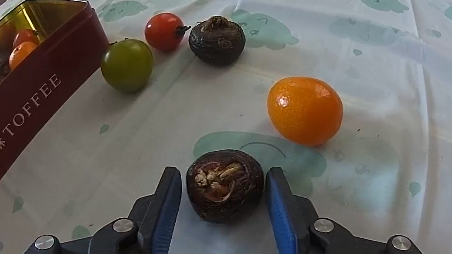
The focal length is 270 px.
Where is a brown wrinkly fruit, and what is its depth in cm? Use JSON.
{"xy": [225, 186], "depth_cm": 11.2}
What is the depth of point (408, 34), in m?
0.213
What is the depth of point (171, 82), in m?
0.194
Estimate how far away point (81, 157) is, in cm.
15.8
